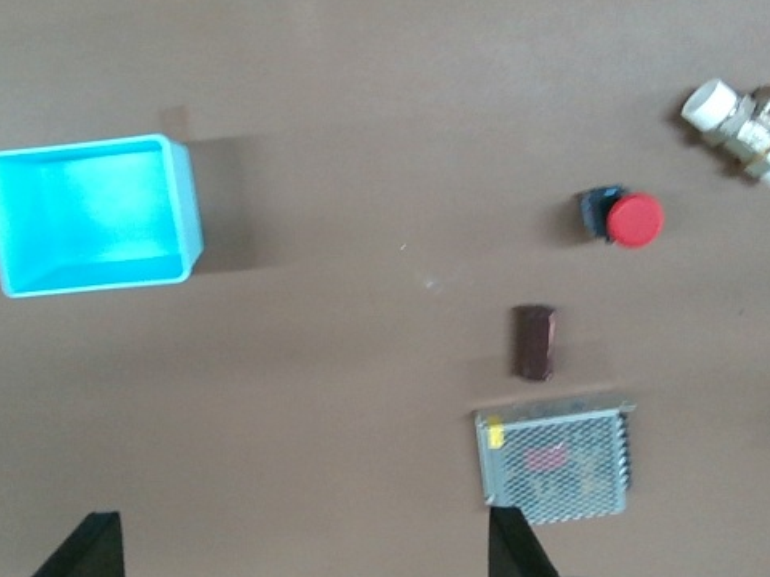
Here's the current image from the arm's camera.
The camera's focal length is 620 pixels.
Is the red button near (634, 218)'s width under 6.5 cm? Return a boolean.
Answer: True
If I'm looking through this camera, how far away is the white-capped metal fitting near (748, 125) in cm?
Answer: 45.9
